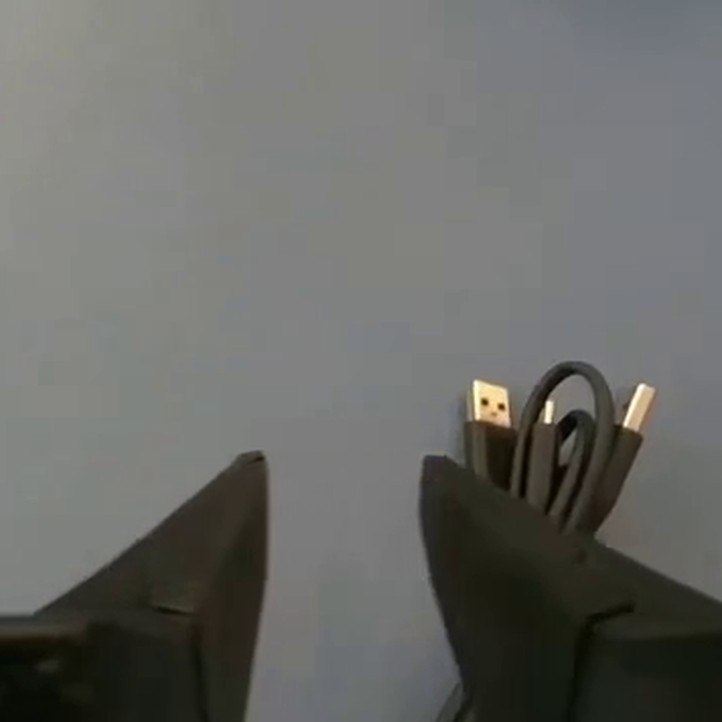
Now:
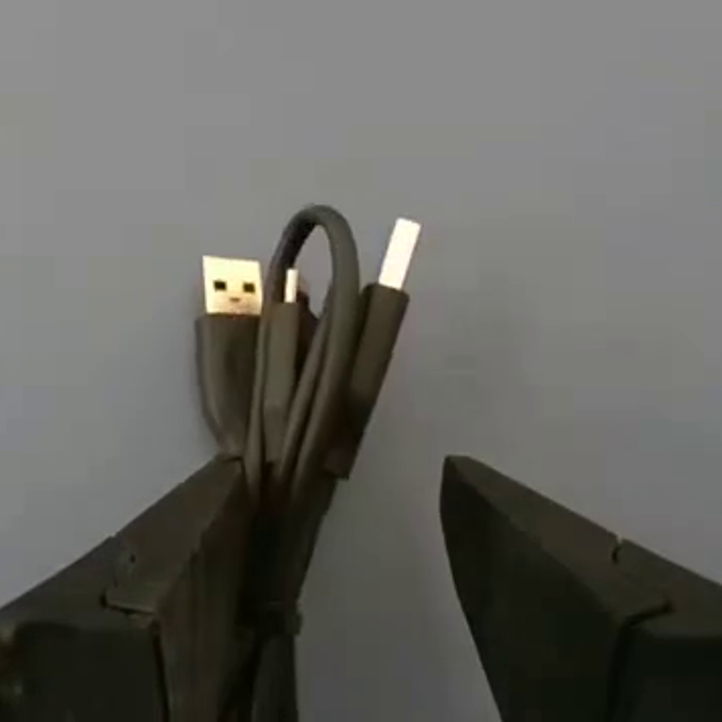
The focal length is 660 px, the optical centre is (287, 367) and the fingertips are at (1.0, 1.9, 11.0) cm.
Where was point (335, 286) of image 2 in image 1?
[598, 417]
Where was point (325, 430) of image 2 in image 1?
[582, 524]
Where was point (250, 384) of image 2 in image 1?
[508, 478]
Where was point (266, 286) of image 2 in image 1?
[524, 410]
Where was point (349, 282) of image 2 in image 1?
[607, 416]
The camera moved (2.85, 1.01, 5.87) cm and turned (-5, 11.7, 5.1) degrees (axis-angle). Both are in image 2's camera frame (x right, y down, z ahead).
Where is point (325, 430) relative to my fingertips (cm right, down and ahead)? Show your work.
Same point in image 1: (582, 524)
Lens distortion: small
Corrected for the turn = (582, 524) rotated by (5, -11.7, -5.1) degrees = (438, 437)
Shift in x = 438 − 325 = 113 px
Pixels from centre = 438 − 287 = 151 px
Depth = (focal length × move right − pixels from centre × move ahead) / shift = (660 × 2.85 − 151 × 5.87) / 113 = (1881 − 886.37) / 113 = 994.63 / 113 = 8.8 cm
Right of the camera = (x − centre x) × depth / focal length = (325 − 287) × 8.8 / 660 = 0.5 cm
Down from the camera = (y − centre y) × depth / focal length = (430 − 367) × 8.8 / 660 = 0.8 cm
From the fingertips = (right, down, depth) − fingertips = (0.5, 0.8, 8.8) − (1.0, 1.9, 11.0) = (-0.5, -1.1, -2.2) cm
Between the fingers? maybe
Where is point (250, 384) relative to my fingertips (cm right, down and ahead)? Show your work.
Same point in image 1: (508, 478)
Lens distortion: small
Corrected for the turn = (508, 478) rotated by (5, -11.7, -5.1) degrees = (370, 403)
Shift in x = 370 − 250 = 120 px
Pixels from centre = 370 − 287 = 83 px
Depth = (focal length × move right − pixels from centre × move ahead) / shift = (660 × 2.85 − 83 × 5.87) / 120 = (1881 − 487.21) / 120 = 1393.79 / 120 = 11.6 cm
Right of the camera = (x − centre x) × depth / focal length = (250 − 287) × 11.6 / 660 = -0.7 cm
Down from the camera = (y − centre y) × depth / focal length = (384 − 367) × 11.6 / 660 = 0.3 cm
From the fingertips = (right, down, depth) − fingertips = (-0.7, 0.3, 11.6) − (1.0, 1.9, 11.0) = (-1.7, -1.6, 0.6) cm
Between the fingers? maybe
